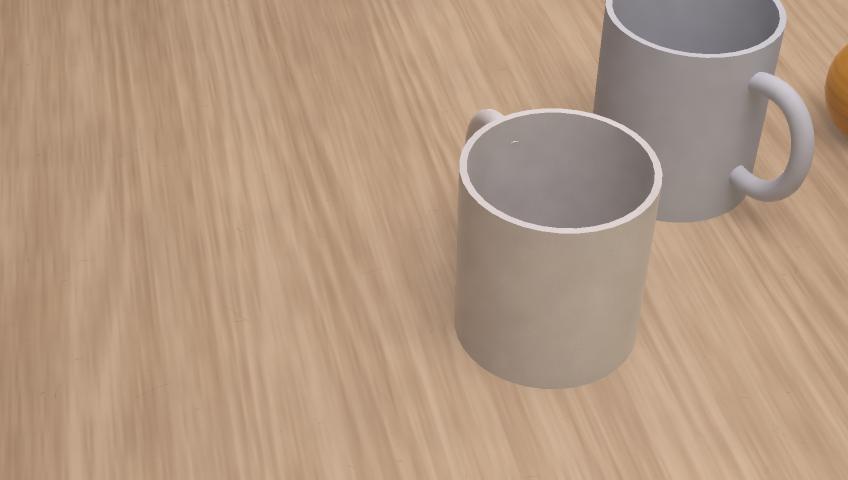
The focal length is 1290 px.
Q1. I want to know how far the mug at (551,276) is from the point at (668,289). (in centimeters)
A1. I'd say 10.8 centimeters.

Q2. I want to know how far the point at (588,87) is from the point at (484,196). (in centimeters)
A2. I'd say 17.8 centimeters.

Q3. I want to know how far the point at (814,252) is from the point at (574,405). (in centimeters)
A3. I'd say 15.5 centimeters.

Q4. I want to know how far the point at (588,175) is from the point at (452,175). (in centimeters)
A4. I'd say 10.6 centimeters.

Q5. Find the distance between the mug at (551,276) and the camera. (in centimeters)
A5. Around 49.9 centimeters.

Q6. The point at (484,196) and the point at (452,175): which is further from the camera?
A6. It would be the point at (452,175).

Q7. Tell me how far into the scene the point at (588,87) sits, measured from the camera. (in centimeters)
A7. 70.8 centimeters from the camera.

